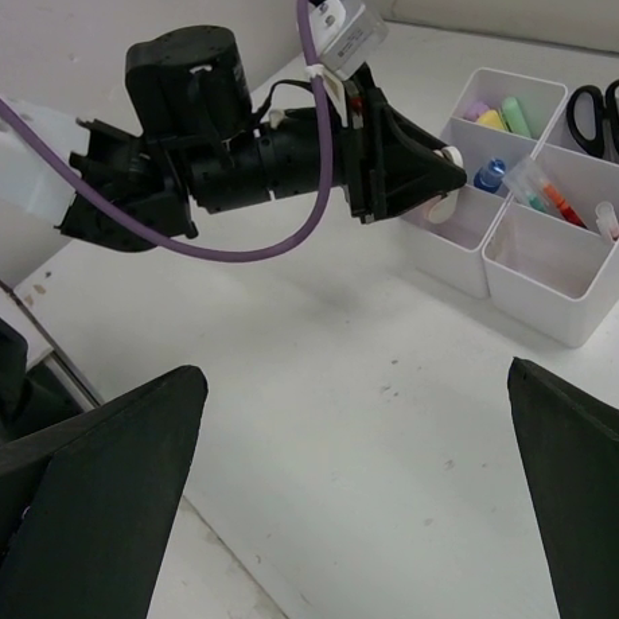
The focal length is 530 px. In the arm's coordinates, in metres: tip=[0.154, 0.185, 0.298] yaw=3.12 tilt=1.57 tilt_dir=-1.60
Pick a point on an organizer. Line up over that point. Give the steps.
Organizer: at (549, 271)
Going straight down, the gripper lands at: (481, 589)
Error right in the image ≈ 0.097 m
Error up in the image ≈ 0.239 m
Image right, in the arm's axes = (cos(yaw), sin(yaw)) = (cos(3.12), sin(3.12)) = (-1.000, 0.022)
Image up, in the arm's axes = (-sin(yaw), cos(yaw)) = (-0.022, -1.000)
Move = error right × image right + error up × image up = 0.097 × (-1.000, 0.022) + 0.239 × (-0.022, -1.000) = (-0.102, -0.237) m
New position = tip + move = (0.154, 0.185) + (-0.102, -0.237) = (0.052, -0.052) m
Length of the move = √((-0.102)² + (-0.237)²) = 0.258 m
Lined up before the move (within 0.02 m)? 0.258 ≥ 0.02, so no
